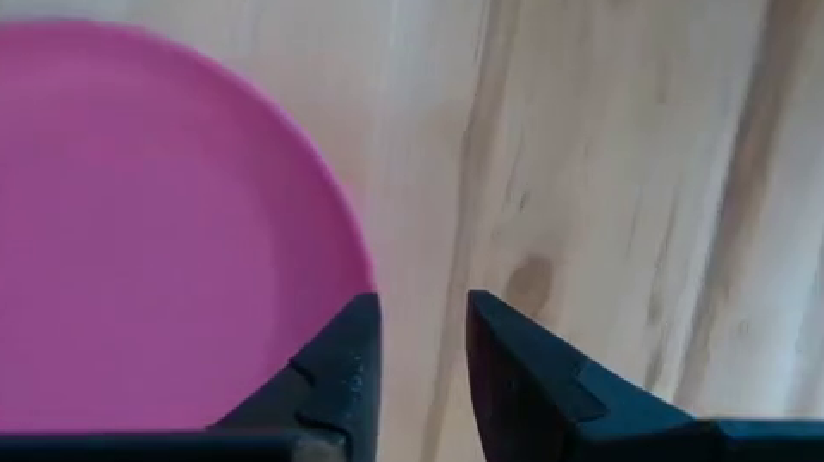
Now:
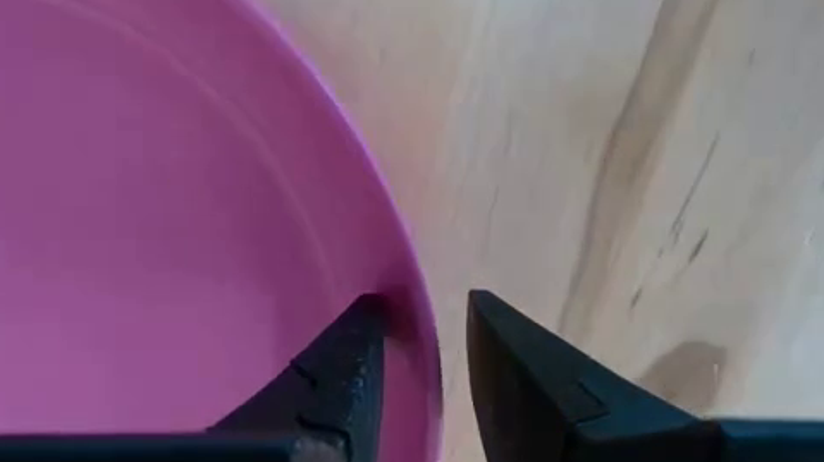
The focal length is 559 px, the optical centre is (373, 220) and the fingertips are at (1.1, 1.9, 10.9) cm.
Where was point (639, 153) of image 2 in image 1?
[483, 148]
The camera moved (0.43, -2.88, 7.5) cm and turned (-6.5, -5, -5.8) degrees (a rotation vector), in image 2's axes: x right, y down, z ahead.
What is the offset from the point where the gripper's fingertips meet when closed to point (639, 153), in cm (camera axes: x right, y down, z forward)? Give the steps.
In image 1: (483, 148)
Lens distortion: small
Corrected for the turn = (483, 148) rotated by (6.5, 5, 5.8) degrees = (548, 95)
Disparity in x = 548 - 639 = -91 px
Pixels from centre = 548 - 373 = 175 px
Depth = (focal length * move right - pixels from centre * move ahead) / disparity = (559 * 0.43 - 175 * 7.5) / (-91) = (240.37 - 1312.5) / (-91) = -1072.13 / (-91) = 11.8 cm
Right of the camera = (x - centre x) * depth / focal length = (639 - 373) * 11.8 / 559 = 5.6 cm
Down from the camera = (y - centre y) * depth / focal length = (153 - 220) * 11.8 / 559 = -1.4 cm
Offset = (right, down, depth) - fingertips = (5.6, -1.4, 11.8) - (1.1, 1.9, 10.9) = (4.5, -3.3, 0.9) cm
Would closing now pinch that exact spot? no
